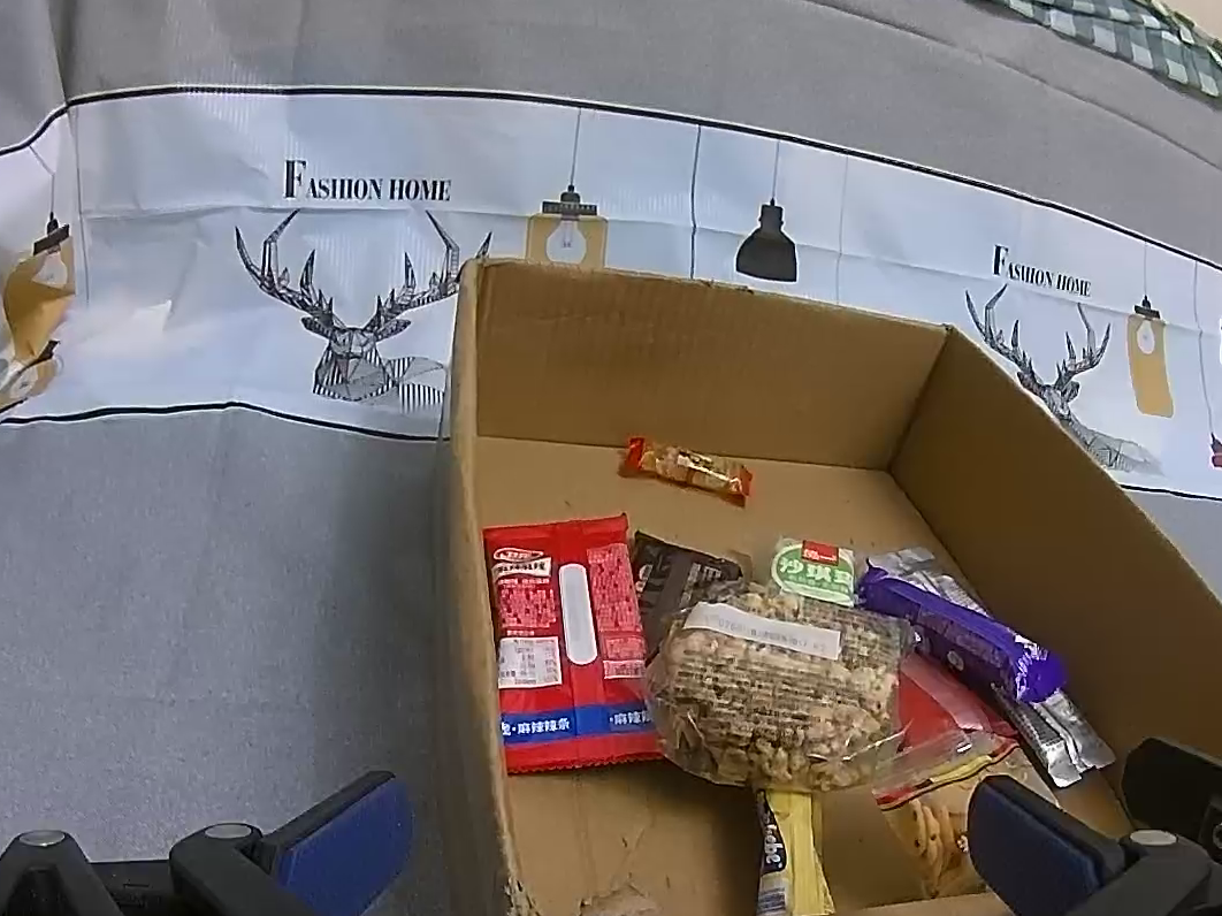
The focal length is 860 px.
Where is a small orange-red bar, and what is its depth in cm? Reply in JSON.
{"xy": [685, 465], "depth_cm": 45.2}
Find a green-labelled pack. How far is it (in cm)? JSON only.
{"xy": [812, 569], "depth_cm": 38.4}
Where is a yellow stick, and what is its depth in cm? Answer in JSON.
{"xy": [791, 848], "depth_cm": 26.3}
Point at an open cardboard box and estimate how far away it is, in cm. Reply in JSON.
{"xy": [1099, 496], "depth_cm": 37.1}
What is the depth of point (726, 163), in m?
0.635
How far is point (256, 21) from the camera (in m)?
0.457
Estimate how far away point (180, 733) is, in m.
0.293
